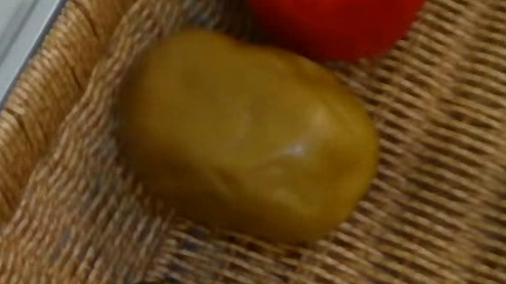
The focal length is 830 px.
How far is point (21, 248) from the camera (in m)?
0.276
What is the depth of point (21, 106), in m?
0.262
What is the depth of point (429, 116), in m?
0.310
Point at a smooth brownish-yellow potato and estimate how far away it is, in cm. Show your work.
Position in the image: (239, 133)
Edge pixels: (119, 104), (373, 172)
Size in pixels = sqrt((373 - 119)^2 + (172 - 104)^2) = 263 px
Actual size: about 8.8 cm
Depth = focal length * actual size / size in pixels = 830 * 8.8 / 263 = 27.8 cm
